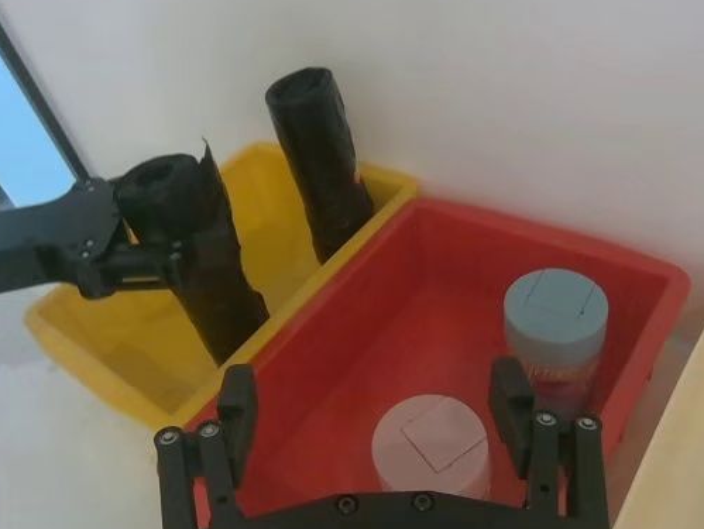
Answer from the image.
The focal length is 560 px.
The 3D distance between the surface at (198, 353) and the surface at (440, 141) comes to 22.9 centimetres.
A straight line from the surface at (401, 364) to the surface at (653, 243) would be 17.0 centimetres long.
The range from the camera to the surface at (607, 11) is 25.9 centimetres.
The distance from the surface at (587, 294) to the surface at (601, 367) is 6.8 centimetres.
